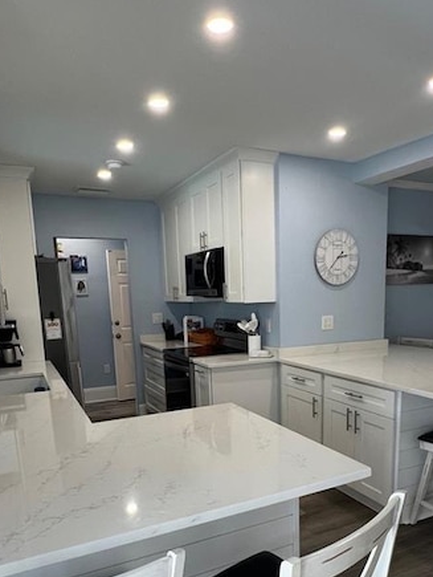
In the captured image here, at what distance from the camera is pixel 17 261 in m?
3.99

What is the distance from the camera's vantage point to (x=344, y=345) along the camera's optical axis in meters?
4.04

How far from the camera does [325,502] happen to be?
2.96 meters

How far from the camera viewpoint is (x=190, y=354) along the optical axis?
430 cm

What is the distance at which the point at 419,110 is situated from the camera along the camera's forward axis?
303 centimetres

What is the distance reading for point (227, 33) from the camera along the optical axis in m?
2.18

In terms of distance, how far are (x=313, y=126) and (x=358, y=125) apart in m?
0.30

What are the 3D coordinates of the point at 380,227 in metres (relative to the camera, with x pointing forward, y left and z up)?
(4.27, -1.51, 0.49)

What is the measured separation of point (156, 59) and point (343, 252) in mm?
2314

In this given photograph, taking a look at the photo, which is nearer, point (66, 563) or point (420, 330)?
point (66, 563)

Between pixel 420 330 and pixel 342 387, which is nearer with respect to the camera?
pixel 342 387

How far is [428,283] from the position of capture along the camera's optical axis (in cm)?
509

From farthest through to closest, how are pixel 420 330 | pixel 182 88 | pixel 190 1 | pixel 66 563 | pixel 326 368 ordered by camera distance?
pixel 420 330 → pixel 326 368 → pixel 182 88 → pixel 190 1 → pixel 66 563

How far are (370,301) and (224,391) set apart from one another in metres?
1.62

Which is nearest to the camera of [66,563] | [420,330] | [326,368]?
[66,563]

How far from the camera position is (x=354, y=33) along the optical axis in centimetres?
218

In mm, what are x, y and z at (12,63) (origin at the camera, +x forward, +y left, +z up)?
(2431, 935, 990)

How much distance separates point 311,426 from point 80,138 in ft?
8.78

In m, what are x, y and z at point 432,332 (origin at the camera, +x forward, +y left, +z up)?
(5.17, -2.53, -0.56)

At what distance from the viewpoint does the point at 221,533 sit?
4.67 ft

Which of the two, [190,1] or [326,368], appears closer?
[190,1]

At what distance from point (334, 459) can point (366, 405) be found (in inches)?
62.9

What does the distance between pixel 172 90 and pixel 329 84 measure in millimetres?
834
